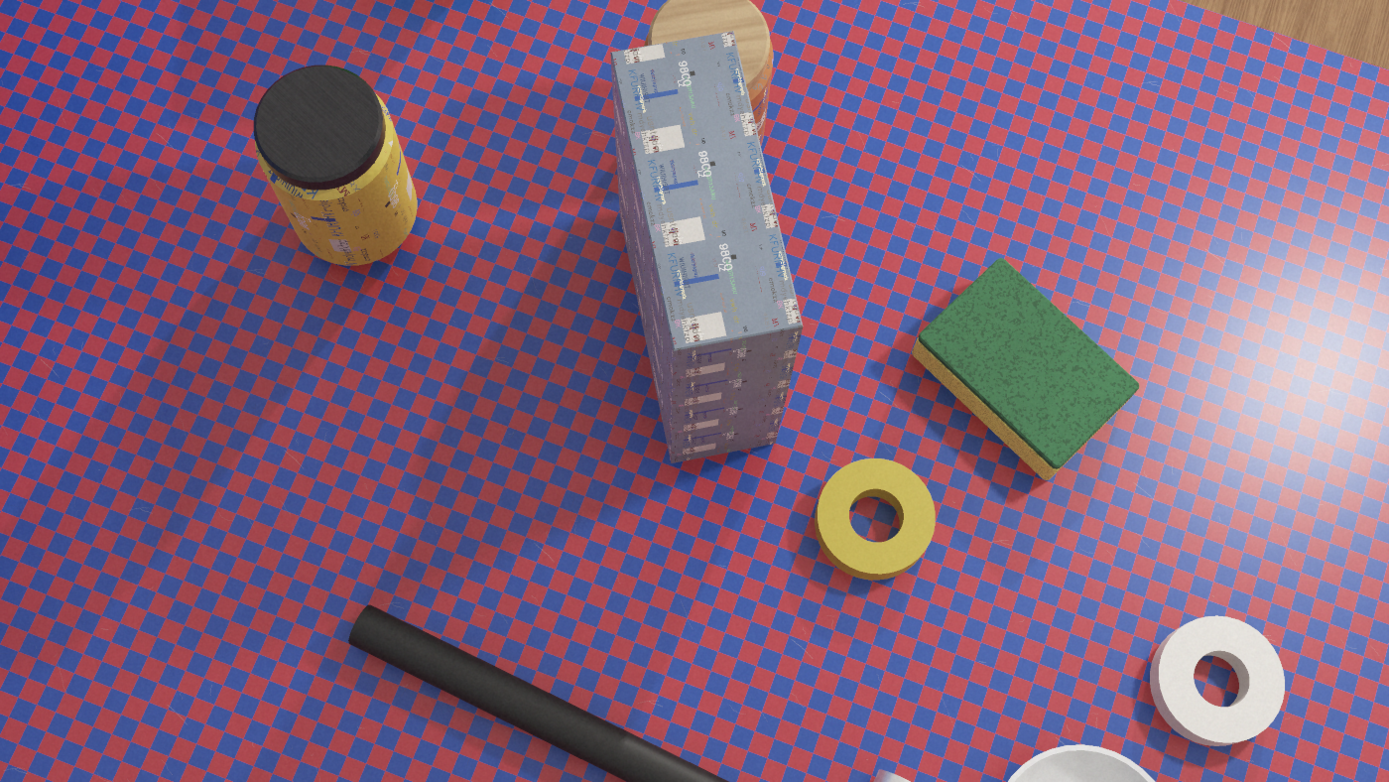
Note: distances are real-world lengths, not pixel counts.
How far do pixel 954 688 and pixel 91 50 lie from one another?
67.1cm

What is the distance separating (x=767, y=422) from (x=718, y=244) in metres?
0.171

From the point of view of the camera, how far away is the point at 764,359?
875 mm

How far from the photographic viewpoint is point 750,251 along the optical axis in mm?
847

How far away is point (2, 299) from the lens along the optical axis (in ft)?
3.473

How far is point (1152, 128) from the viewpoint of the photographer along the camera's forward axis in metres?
1.106

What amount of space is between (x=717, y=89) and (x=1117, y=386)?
31.6 centimetres

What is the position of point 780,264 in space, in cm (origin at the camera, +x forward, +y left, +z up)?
(84.5, -4.2, 6.2)

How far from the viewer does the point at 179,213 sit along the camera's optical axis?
107.7 centimetres

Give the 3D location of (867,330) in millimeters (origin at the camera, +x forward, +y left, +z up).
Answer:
(1063, -106, 37)

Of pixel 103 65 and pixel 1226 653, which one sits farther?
pixel 103 65

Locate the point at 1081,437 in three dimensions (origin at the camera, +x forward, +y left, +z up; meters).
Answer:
(1.010, -0.226, -0.027)

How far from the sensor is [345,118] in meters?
0.960

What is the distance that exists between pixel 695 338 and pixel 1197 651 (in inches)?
14.53

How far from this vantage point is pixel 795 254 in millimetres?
1077

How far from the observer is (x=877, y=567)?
1.000 metres

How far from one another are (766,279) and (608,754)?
0.293 metres

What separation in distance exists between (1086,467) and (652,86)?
36.5cm

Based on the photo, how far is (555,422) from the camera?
1.042m
